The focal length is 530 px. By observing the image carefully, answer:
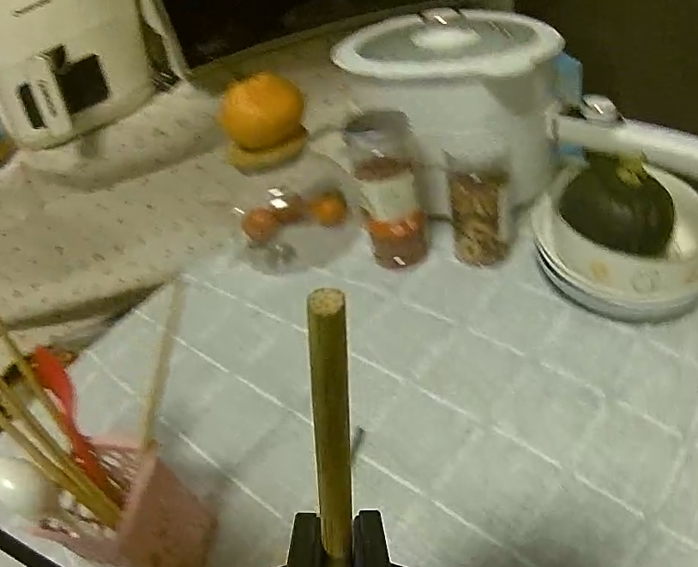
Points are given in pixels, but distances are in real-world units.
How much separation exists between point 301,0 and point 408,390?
1.623 ft

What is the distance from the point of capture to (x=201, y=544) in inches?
12.93

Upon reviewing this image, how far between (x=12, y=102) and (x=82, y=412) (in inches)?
18.74

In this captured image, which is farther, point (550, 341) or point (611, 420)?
point (550, 341)

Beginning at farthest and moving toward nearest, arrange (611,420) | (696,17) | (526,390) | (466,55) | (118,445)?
(696,17)
(466,55)
(526,390)
(611,420)
(118,445)

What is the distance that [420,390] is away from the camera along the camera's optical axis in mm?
402

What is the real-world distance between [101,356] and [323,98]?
1.499ft

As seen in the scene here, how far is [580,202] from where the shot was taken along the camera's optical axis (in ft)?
1.294

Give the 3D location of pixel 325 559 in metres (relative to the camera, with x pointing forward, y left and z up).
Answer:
(0.101, 0.005, -0.058)

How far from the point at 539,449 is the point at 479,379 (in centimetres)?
7.7

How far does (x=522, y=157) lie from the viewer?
1.599 feet

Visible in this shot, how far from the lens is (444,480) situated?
1.115 feet

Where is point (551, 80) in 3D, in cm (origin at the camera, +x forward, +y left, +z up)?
(47.2, -19.7, 21.0)

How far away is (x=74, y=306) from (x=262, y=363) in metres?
0.456

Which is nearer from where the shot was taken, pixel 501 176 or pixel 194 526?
pixel 194 526

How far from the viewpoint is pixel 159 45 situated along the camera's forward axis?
0.692 m

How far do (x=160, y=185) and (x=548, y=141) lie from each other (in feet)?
1.719

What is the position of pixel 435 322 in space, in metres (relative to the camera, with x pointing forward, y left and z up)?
(0.453, -0.074, -0.032)

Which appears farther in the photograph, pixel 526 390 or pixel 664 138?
pixel 664 138

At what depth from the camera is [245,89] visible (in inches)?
18.24

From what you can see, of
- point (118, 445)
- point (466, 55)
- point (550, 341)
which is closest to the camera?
point (118, 445)

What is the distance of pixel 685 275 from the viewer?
0.361 meters

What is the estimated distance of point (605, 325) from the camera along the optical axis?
41.0 centimetres
